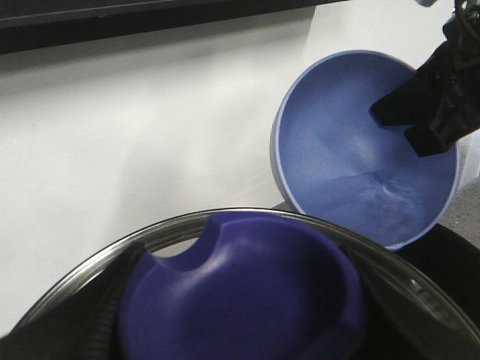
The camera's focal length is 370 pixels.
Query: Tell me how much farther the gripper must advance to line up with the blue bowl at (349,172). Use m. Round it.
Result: 0.22 metres
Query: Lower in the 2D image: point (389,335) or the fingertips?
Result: point (389,335)
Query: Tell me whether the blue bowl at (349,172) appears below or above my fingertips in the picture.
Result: above
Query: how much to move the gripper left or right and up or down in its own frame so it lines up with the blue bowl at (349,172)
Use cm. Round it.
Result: right by 10 centimetres / down by 5 centimetres
